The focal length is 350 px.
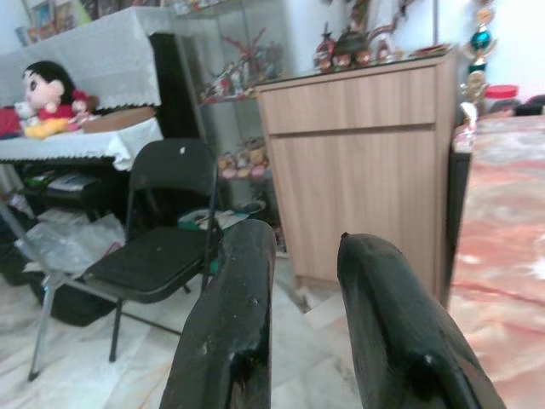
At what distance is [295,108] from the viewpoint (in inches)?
42.02

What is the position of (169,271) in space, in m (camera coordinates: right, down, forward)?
(-0.314, 0.201, 1.024)

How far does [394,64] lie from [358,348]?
95.3cm

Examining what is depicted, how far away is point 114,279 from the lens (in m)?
1.027

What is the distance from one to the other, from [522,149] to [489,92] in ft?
1.762

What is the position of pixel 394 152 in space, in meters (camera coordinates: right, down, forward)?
(0.338, -0.144, 0.981)

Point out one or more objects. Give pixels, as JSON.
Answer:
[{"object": "black folding chair", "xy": [163, 239]}]

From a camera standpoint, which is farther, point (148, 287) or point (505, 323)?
point (148, 287)

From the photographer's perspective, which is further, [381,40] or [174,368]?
[381,40]

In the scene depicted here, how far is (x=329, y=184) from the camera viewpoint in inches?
44.45

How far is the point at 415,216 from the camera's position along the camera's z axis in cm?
101.5

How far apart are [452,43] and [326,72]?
43.9 centimetres

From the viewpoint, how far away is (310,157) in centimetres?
112.2

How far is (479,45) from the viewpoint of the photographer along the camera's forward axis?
3.489ft

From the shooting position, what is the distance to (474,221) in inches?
15.75

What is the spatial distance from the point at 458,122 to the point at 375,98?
321 millimetres

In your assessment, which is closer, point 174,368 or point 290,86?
point 174,368

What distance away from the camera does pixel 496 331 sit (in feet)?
0.857
